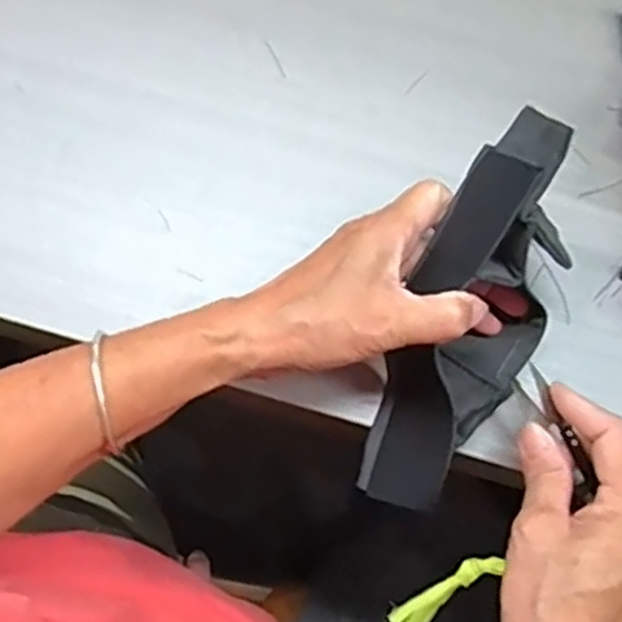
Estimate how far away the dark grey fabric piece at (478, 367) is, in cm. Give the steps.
Edges: (571, 128), (367, 498)
Real size ≈ 20.4 cm
Size in the image = sqrt((571 - 367)^2 + (498 - 128)^2) = 423 px
Focal length ≈ 800 px
Distance from the camera = focal length * real size / size in the image = 800 * 20.4 / 423 = 38.6 cm
